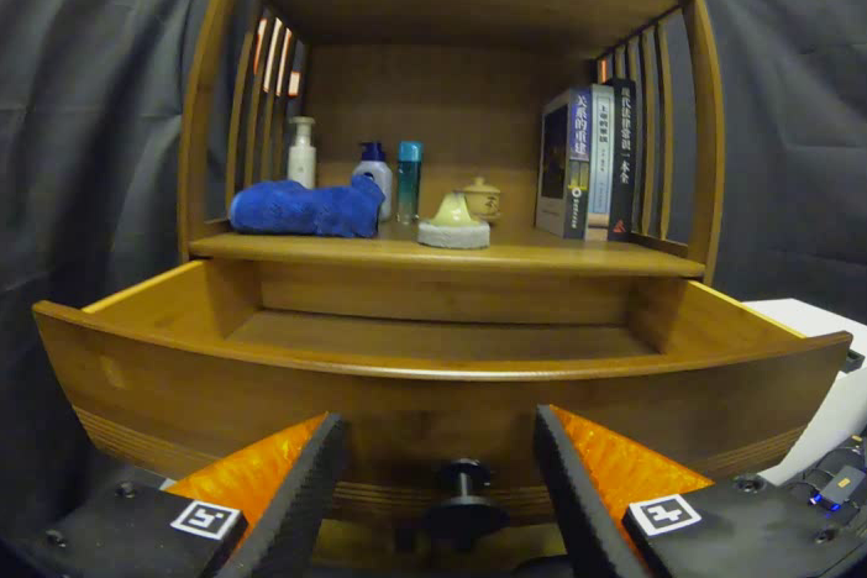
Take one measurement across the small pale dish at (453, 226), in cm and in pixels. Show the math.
Physical size ≈ 6.4 cm
Opposite edges: (421, 219), (482, 219)
Size in the image = 482 - 421 = 61 px
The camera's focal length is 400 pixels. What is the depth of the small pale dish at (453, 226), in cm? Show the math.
Distance = focal length × physical size / size in the image = 400 × 6.4 / 61 = 42.0 cm
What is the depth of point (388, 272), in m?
0.486
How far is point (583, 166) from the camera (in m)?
0.523
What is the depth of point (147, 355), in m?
0.145
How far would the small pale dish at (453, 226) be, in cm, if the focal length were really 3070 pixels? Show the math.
Distance = focal length × physical size / size in the image = 3070 × 6.4 / 61 = 322.1 cm
